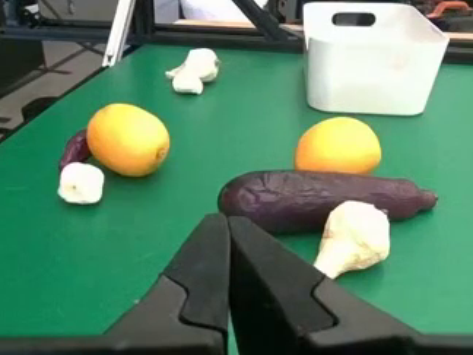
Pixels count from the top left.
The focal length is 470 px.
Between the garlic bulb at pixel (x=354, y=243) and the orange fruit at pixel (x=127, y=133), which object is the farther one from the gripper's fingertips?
the orange fruit
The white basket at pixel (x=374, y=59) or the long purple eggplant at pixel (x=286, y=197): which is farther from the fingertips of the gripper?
the white basket
